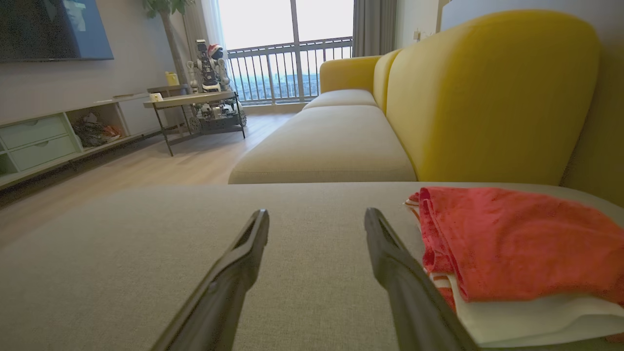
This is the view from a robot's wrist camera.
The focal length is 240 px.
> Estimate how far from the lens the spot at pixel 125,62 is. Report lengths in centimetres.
The distance between the lens and the spot at pixel 125,62 is 254.0cm.
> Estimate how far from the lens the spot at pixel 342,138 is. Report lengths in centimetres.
The distance between the lens and the spot at pixel 342,138 is 85.7cm.
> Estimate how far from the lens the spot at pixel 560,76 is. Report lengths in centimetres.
The distance between the lens and the spot at pixel 560,76 is 44.9cm.
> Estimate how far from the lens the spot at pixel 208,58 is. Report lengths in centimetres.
The distance between the lens and the spot at pixel 208,58 is 271.8cm.
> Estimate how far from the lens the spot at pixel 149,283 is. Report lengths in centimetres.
The distance between the lens and the spot at pixel 149,283 is 27.5cm.
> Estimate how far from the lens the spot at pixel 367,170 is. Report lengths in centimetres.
The distance between the lens and the spot at pixel 367,170 is 66.1cm.
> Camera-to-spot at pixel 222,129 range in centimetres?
The camera is separated from the spot at pixel 222,129 by 270.6cm.
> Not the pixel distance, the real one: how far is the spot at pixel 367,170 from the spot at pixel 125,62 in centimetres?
From the spot at pixel 367,170 to the spot at pixel 125,62 it is 320.7cm.
